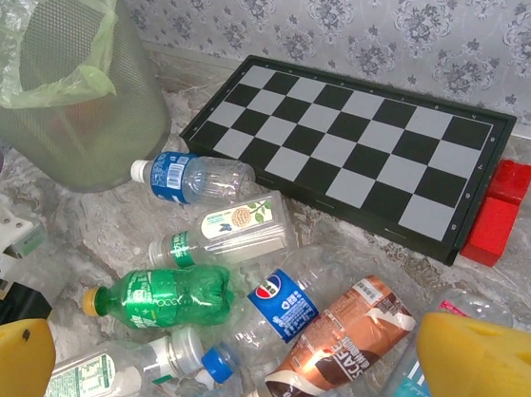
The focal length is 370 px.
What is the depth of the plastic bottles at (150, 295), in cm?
40.0
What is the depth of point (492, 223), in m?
0.356
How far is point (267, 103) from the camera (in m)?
0.505
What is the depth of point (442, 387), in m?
0.085
